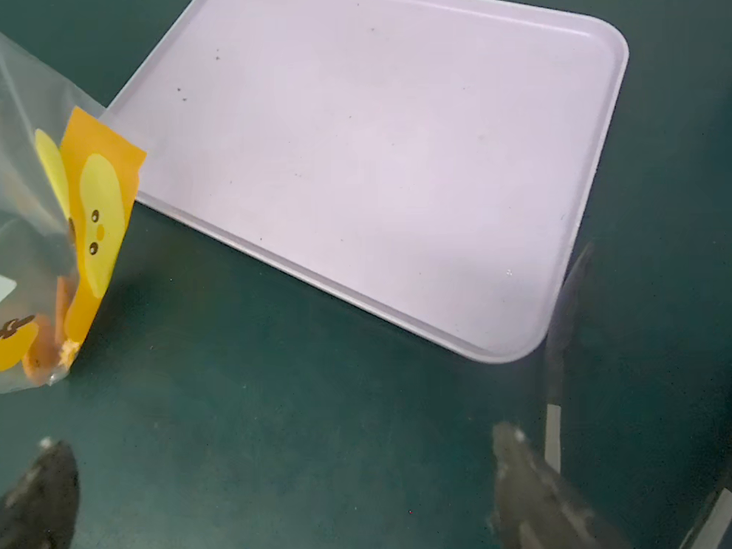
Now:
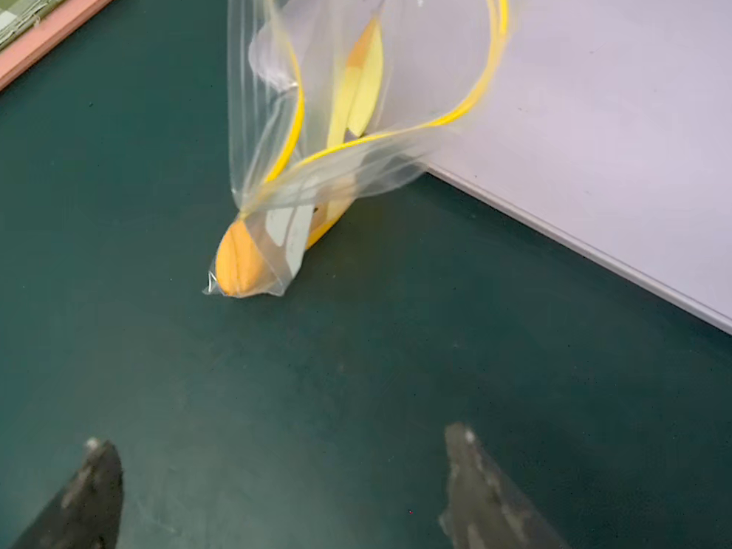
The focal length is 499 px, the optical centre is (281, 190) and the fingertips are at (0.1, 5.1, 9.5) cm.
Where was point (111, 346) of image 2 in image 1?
out of view
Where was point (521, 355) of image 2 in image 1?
[291, 384]
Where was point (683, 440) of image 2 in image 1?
[395, 428]
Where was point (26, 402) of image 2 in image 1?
out of view
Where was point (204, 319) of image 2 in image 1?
[43, 411]
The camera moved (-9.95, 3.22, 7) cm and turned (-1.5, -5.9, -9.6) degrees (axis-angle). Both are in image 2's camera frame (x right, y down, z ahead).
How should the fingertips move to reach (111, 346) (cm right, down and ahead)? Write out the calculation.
In image 1: out of view, so can't triangulate
Depth by eye ≈ 29.1 cm
Right of the camera ≈ -10.0 cm
Down from the camera ≈ 8.5 cm
Offset = (right, down, depth) − fingertips = (-10.0, 8.5, 29.1) − (0.1, 5.1, 9.5) = (-10.1, 3.4, 19.6) cm
Between the fingers? no
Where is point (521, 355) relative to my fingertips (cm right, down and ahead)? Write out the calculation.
In image 1: (291, 384)
Lens distortion: small
With the camera's turn undone = (291, 384) rotated by (1.5, 5.9, 9.6) degrees = (311, 373)
Shift in x = 311 − 521 = -210 px
Pixels from centre = 311 − 281 = 30 px
Depth = (focal length × move right − pixels from centre × move ahead) / shift = (499 × (-9.95) − 30 × 7) / (-210) = (-4965.05 − 210) / (-210) = -5175.05 / (-210) = 24.6 cm
Right of the camera ≈ 11.9 cm
Down from the camera ≈ 7.6 cm
Offset = (right, down, depth) − fingertips = (11.9, 7.6, 24.6) − (0.1, 5.1, 9.5) = (11.8, 2.5, 15.1) cm
Between the fingers? no
